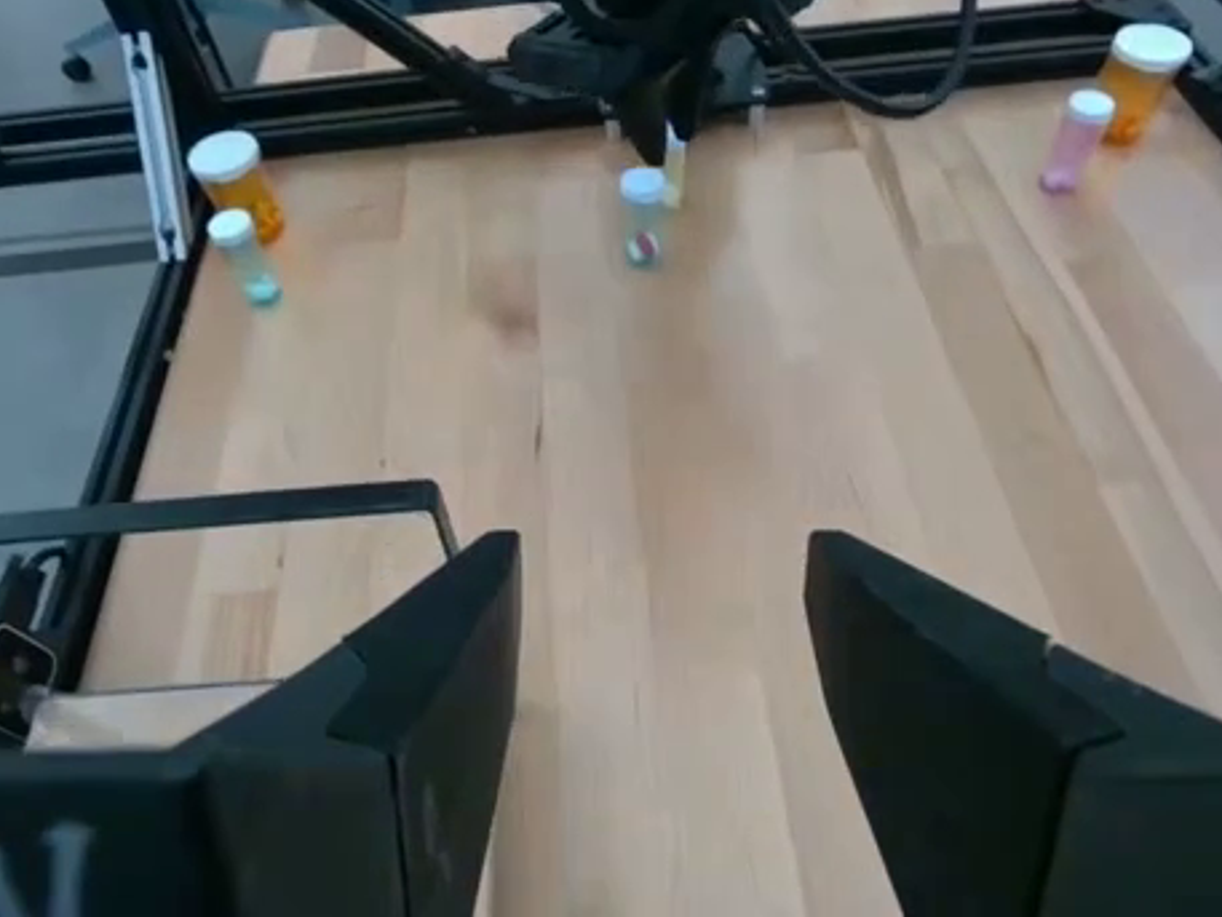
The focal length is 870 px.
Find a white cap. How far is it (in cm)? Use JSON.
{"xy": [1151, 46], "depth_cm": 55.6}
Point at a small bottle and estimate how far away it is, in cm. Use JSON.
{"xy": [1092, 105], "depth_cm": 53.4}
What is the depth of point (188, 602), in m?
0.45
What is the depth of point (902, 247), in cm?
56.0
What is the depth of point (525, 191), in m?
0.62
